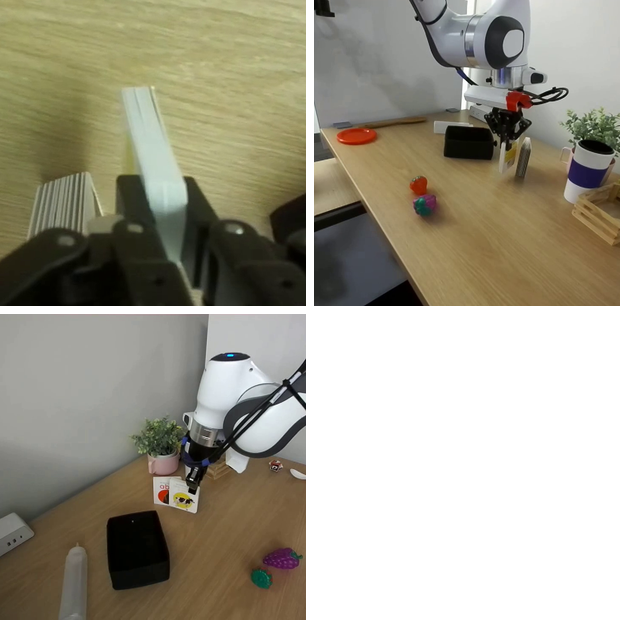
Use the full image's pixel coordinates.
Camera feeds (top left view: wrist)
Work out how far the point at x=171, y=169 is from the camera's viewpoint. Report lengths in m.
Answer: About 0.16 metres.
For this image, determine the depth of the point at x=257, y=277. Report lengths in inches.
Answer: About 4 inches.
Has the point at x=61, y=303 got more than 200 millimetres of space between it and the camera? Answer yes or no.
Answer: No.
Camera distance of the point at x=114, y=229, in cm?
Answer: About 13 centimetres.
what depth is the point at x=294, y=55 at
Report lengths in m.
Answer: About 0.26 metres.
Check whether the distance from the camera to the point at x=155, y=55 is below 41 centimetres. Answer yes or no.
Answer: Yes.
